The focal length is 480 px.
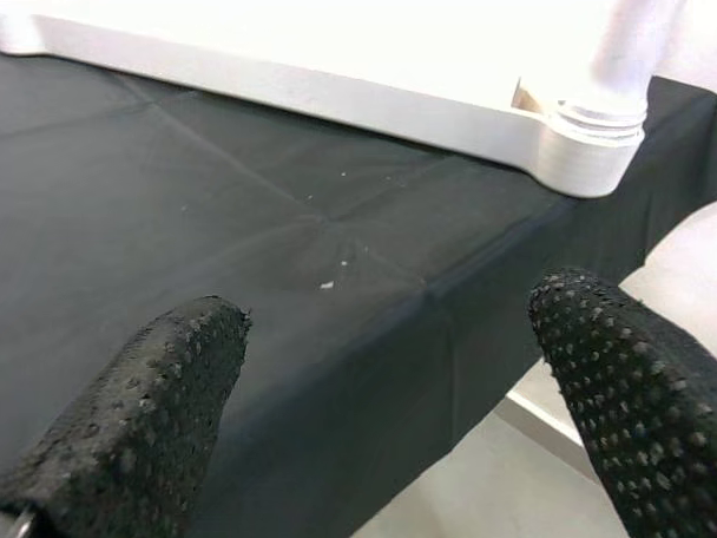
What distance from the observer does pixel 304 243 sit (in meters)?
0.208

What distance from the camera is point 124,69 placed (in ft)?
1.143

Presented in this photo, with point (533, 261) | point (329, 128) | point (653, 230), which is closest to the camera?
point (533, 261)

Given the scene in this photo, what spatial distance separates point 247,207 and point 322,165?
56 mm

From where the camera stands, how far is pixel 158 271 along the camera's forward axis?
7.29 inches

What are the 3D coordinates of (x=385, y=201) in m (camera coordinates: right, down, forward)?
(0.014, -0.034, 0.241)

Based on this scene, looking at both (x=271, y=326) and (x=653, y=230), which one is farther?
(x=653, y=230)

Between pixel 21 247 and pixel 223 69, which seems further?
pixel 223 69

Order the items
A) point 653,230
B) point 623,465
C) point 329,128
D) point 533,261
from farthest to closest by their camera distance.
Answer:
point 653,230
point 329,128
point 533,261
point 623,465

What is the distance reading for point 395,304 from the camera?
0.190m

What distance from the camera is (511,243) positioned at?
23.5 cm

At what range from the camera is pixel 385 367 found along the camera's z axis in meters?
0.190

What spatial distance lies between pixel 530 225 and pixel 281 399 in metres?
0.162

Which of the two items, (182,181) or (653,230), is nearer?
(182,181)

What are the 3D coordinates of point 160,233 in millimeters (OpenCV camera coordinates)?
(-86, -16, 205)

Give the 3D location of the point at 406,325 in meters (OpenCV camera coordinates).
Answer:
(0.019, 0.023, 0.193)

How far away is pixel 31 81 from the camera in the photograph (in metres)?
0.329

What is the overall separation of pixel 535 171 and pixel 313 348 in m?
0.183

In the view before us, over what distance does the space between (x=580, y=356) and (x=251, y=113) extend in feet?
0.898

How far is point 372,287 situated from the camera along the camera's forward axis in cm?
19.1

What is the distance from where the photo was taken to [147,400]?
61 millimetres

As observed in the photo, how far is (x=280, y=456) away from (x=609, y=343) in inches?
4.66

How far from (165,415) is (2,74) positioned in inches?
15.27
